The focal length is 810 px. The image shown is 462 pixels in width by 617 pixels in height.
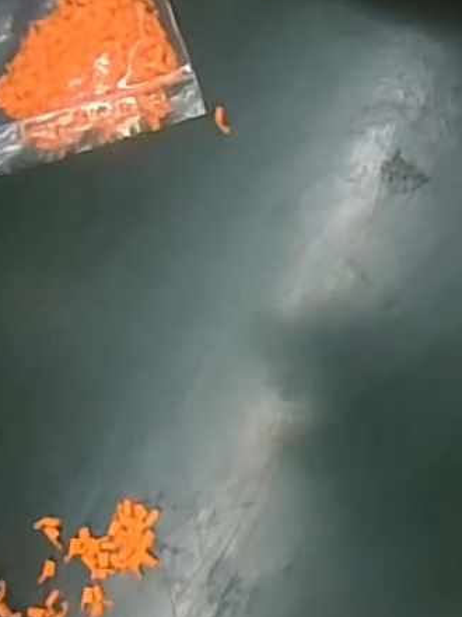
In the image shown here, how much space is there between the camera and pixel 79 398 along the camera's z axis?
0.39 meters

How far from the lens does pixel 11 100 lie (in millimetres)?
289

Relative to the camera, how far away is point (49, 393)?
0.37 metres

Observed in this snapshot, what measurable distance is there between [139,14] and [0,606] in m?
0.21

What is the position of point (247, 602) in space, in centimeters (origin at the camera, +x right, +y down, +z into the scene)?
(0.9, 16.2, 43.7)

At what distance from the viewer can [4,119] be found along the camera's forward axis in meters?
0.29

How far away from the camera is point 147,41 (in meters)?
0.28

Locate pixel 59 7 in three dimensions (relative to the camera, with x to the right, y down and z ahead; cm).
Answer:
(-5.9, -10.4, 29.0)

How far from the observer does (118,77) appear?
280 millimetres

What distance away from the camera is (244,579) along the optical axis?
440mm

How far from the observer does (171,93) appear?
0.936 feet

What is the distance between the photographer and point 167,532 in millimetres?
418

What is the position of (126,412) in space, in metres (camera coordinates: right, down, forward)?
(-0.053, 0.054, 0.415)
